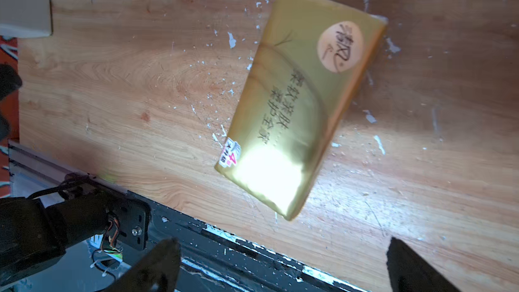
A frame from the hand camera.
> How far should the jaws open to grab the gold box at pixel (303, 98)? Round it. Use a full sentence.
The width of the gold box at pixel (303, 98) is 8 centimetres.
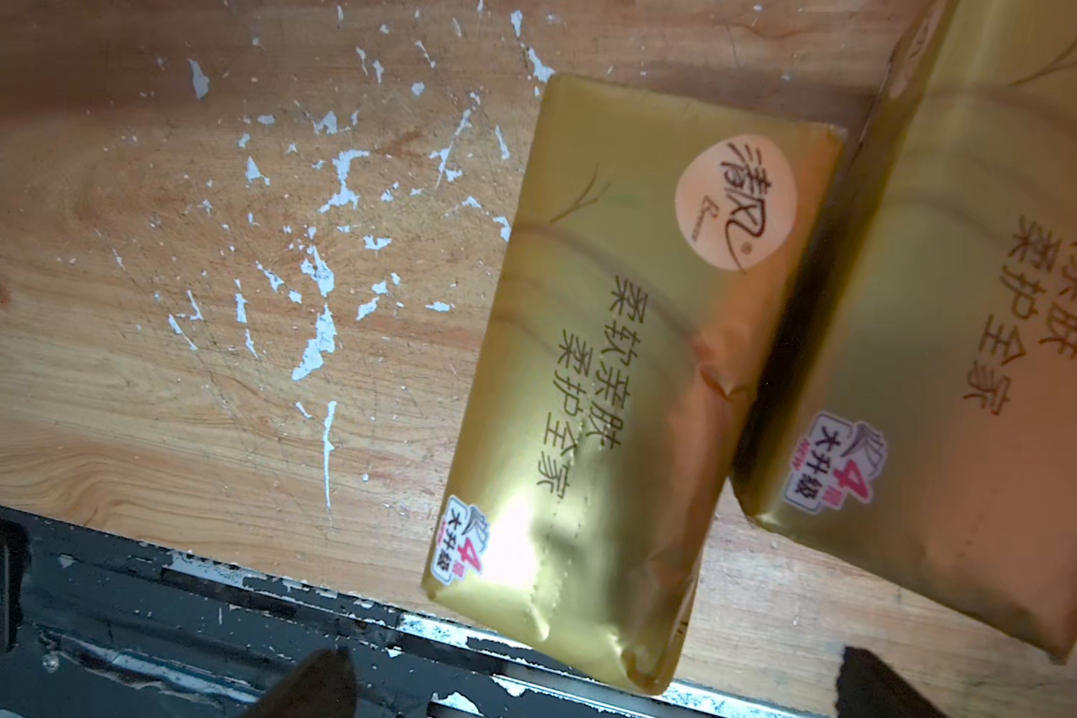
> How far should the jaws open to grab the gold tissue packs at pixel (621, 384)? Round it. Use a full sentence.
The width of the gold tissue packs at pixel (621, 384) is 8 centimetres.
